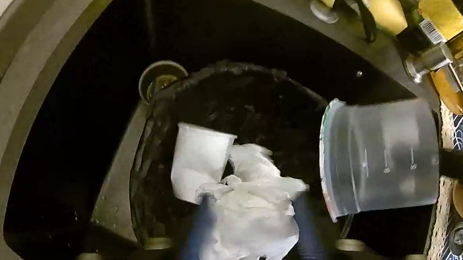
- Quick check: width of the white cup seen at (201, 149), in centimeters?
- 6.0 centimeters
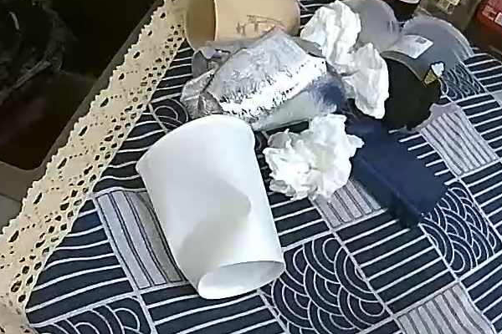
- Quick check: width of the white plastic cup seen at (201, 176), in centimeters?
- 6.4 centimeters
